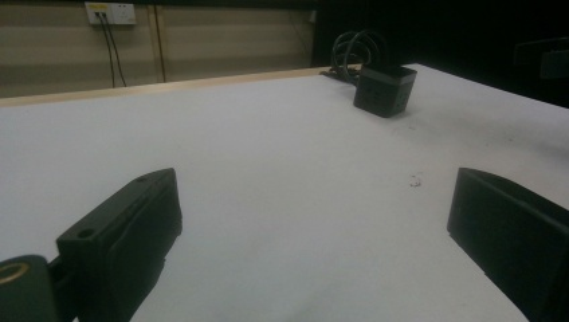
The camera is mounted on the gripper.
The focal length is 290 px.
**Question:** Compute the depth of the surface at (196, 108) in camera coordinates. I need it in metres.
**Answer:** 0.362 m.

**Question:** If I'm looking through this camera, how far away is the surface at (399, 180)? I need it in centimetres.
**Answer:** 27.1 cm.

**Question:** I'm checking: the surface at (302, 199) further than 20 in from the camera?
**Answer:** Nope.

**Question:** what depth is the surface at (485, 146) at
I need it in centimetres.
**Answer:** 34.6 cm.

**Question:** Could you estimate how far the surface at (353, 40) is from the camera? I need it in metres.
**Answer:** 0.468 m.

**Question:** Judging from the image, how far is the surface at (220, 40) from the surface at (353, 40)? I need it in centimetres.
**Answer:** 120.8 cm.

